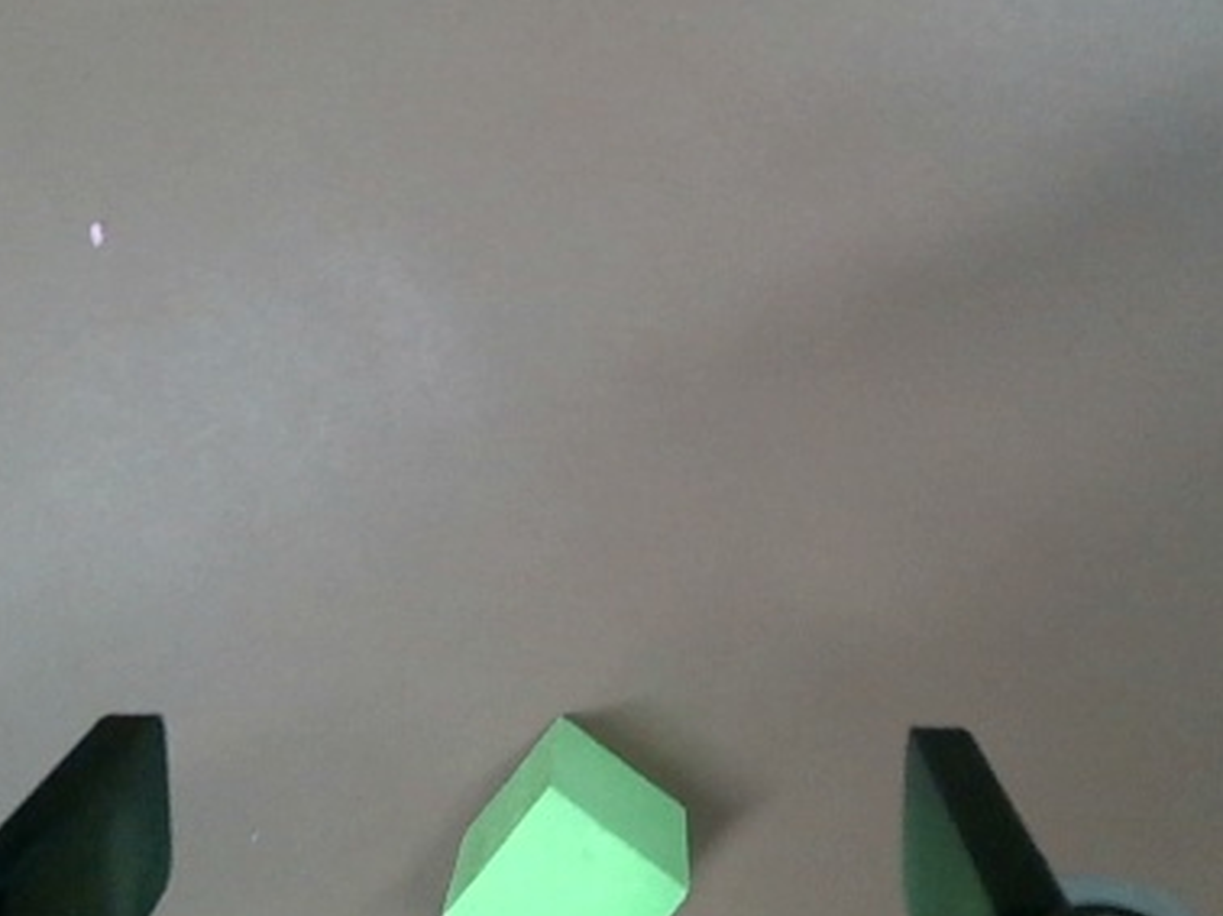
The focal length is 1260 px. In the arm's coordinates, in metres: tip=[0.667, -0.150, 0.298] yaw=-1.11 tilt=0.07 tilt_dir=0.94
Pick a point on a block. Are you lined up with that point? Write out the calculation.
Block: pixel (567, 878)
Where the gripper would land: (620, 467)
Error right in the image ≈ -0.017 m
Error up in the image ≈ -0.129 m
Image right, in the arm's axes = (cos(yaw), sin(yaw)) = (cos(-1.11), sin(-1.11)) = (0.445, -0.896)
Image up, in the arm's axes = (-sin(yaw), cos(yaw)) = (0.896, 0.445)
Move = error right * image right + error up * image up = -0.017 * (0.445, -0.896) + (-0.129) * (0.896, 0.445) = (-0.123, -0.042) m
Target = tip + move = (0.667, -0.150) + (-0.123, -0.042) = (0.544, -0.192) m
Distance to move = sqrt((-0.123)^2 + (-0.042)^2) = 0.130 m
Lined up (within 0.02 m)? 0.130 >= 0.02, so no
